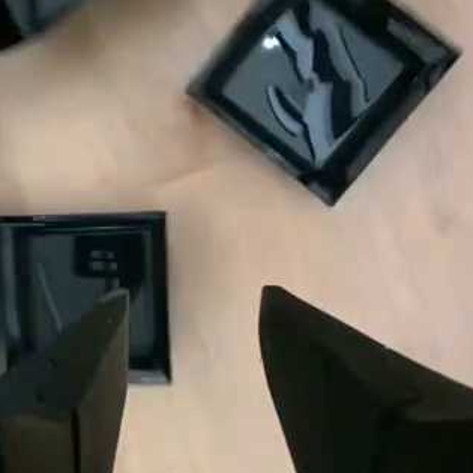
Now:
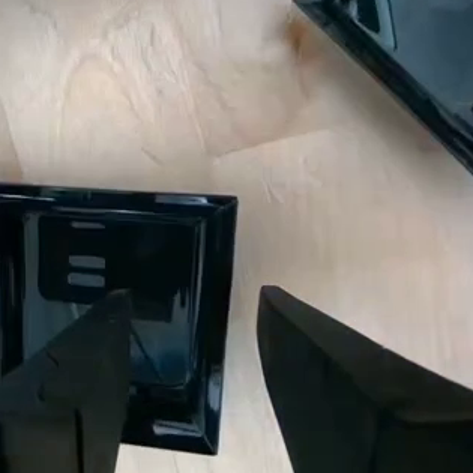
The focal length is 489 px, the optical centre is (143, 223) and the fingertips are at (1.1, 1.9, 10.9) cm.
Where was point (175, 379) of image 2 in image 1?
[140, 341]
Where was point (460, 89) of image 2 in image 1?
[297, 132]
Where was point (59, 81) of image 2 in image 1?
[49, 147]
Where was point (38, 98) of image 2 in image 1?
[36, 159]
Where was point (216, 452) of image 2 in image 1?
[171, 384]
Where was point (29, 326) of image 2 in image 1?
[38, 319]
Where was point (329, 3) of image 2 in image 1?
[211, 91]
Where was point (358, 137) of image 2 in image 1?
[238, 168]
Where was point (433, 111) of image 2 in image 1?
[283, 147]
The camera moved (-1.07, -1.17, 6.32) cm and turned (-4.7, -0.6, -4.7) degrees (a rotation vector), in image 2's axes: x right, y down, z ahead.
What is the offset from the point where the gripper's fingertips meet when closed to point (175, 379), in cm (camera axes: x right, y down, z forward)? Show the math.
Same point in image 1: (140, 341)
Lens distortion: small
With the camera's turn undone = (140, 341) rotated by (4.7, 0.6, 4.7) degrees = (137, 299)
Disparity in y = 299 − 379 = -80 px
Pixels from centre = 299 − 223 = 76 px
Depth = (focal length × move down − pixels from centre × move ahead) ÷ disparity = (489 × (-1.17) − 76 × 6.32) ÷ (-80) = (-572.13 − 480.32) ÷ (-80) = -1052.45 ÷ (-80) = 13.2 cm
Right of the camera = (x − centre x) × depth ÷ focal length = (175 − 143) × 13.2 ÷ 489 = 0.9 cm
Down from the camera = (y − centre y) × depth ÷ focal length = (379 − 223) × 13.2 ÷ 489 = 4.2 cm
Offset = (right, down, depth) − fingertips = (0.9, 4.2, 13.2) − (1.1, 1.9, 10.9) = (-0.2, 2.3, 2.3) cm
Between the fingers? no
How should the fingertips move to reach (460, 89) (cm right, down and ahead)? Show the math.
Same point in image 1: (297, 132)
Lens distortion: small
With the camera's turn undone = (297, 132) rotated by (4.7, 0.6, 4.7) degrees = (314, 103)
Disparity in x = 314 − 460 = -146 px
Pixels from centre = 314 − 143 = 171 px
Depth = (focal length × move right − pixels from centre × move ahead) ÷ disparity = (489 × (-1.07) − 171 × 6.32) ÷ (-146) = (-523.23 − 1080.72) ÷ (-146) = -1603.95 ÷ (-146) = 11.0 cm
Right of the camera = (x − centre x) × depth ÷ focal length = (460 − 143) × 11.0 ÷ 489 = 7.1 cm
Down from the camera = (y − centre y) × depth ÷ focal length = (89 − 223) × 11.0 ÷ 489 = -3.0 cm
Offset = (right, down, depth) − fingertips = (7.1, -3.0, 11.0) − (1.1, 1.9, 10.9) = (6.0, -4.9, 0.1) cm
Between the fingers? no
